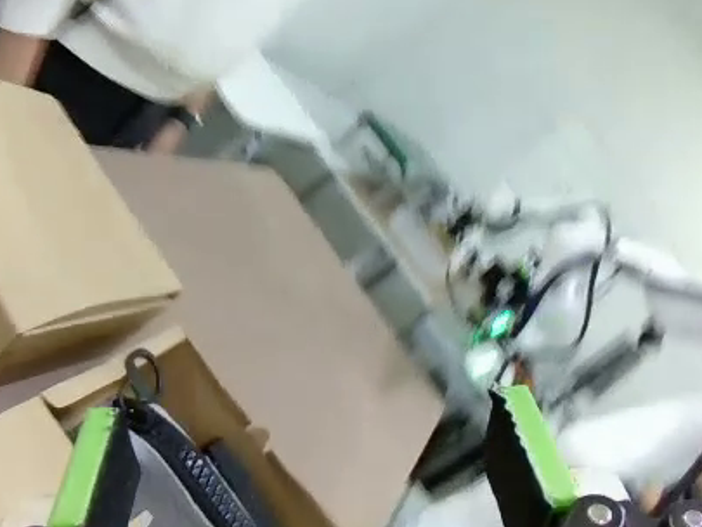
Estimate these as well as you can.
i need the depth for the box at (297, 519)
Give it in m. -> approx. 0.518 metres
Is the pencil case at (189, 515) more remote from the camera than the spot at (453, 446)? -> no
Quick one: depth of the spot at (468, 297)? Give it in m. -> approx. 1.059 metres
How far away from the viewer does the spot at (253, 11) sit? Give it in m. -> approx. 0.821 metres
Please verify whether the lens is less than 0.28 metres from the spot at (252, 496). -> no
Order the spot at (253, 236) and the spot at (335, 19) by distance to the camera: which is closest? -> the spot at (253, 236)
